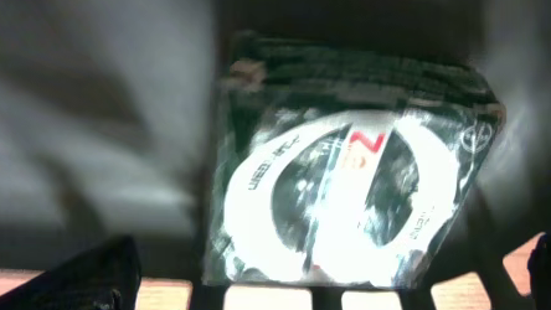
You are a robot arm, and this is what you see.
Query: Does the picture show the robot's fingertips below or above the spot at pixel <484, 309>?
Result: Above.
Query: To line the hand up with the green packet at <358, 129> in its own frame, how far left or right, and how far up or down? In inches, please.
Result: 0.3 in right; 1.2 in up.
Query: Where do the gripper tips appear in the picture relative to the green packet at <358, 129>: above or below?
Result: Below.
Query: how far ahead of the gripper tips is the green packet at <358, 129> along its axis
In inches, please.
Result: 0.2 in.
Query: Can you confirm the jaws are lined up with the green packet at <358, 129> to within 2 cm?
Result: Nope.
